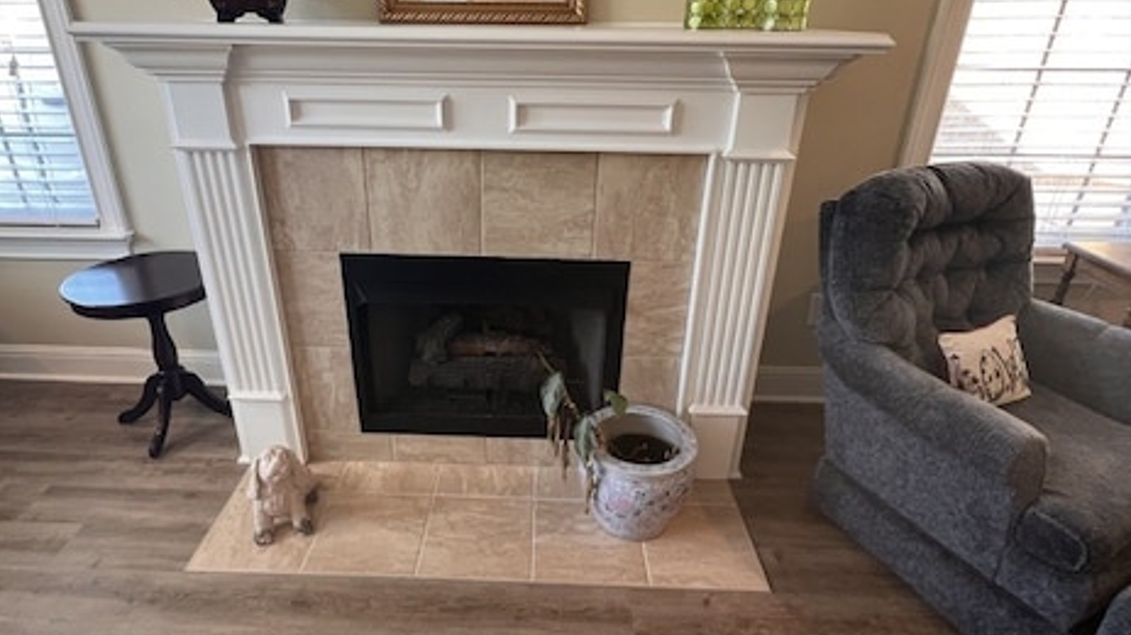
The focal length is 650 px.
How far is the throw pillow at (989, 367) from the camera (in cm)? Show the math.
Edges: (978, 327), (1000, 407)
True size ≈ 22.4 cm
Size in the image = sqrt((1000 - 978)^2 + (407 - 327)^2) = 83 px
Distance from the camera = focal length * true size / size in the image = 650 * 22.4 / 83 = 175.4 cm
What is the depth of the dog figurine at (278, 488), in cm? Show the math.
Edges: (271, 446), (271, 542)
True size ≈ 27.6 cm
Size in the image = 542 - 446 = 96 px
Distance from the camera = focal length * true size / size in the image = 650 * 27.6 / 96 = 186.9 cm
